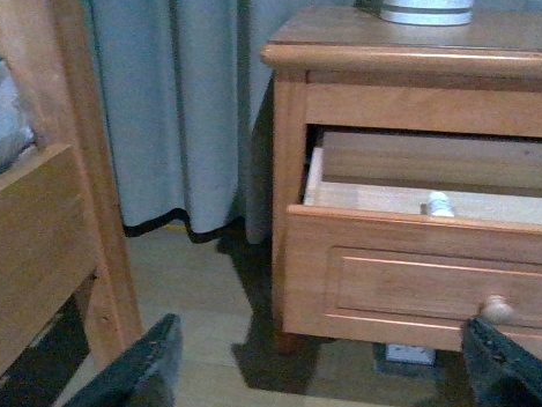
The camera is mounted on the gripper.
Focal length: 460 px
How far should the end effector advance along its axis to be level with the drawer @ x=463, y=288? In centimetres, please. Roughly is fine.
25 centimetres
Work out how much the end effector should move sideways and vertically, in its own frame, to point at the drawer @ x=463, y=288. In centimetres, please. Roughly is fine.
15 centimetres right / 17 centimetres down
